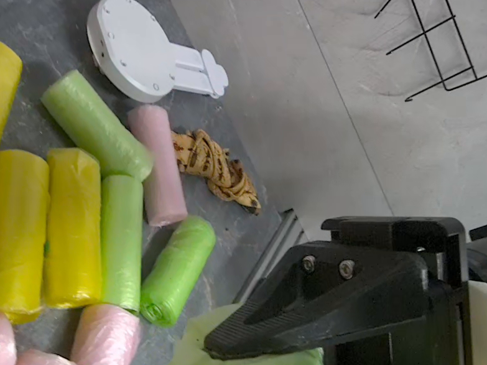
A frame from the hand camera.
What's the real length of the yellow roll near (x=72, y=229), longest dimension, in inches? Digits only.
Answer:
6
What's the real length of the green roll near (x=167, y=286), longest dimension, in inches? Digits only.
Answer:
5
What's the yellow roll near (x=72, y=229)'s width, in inches? Digits only.
Answer:
2
I want to know how far the yellow roll near (x=72, y=229) is from the green roll near (x=167, y=286). Measure in inches. Digits only.
Answer:
5
Between the green roll near (x=167, y=286) and the yellow roll near (x=72, y=229), which is further from where the shot was taken?
Answer:
green roll
would the green roll near (x=167, y=286) be more than 3 in across
Yes or no?
Answer:
No
